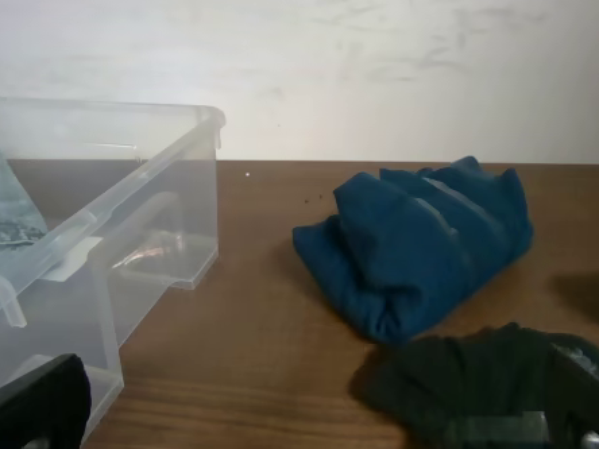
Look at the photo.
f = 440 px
the camera and the spot at (24, 255) less than 8 cm apart?
no
the camera and the spot at (82, 147) less than 20 cm apart?
no
the camera and the spot at (194, 300) less than 70 cm apart?
yes
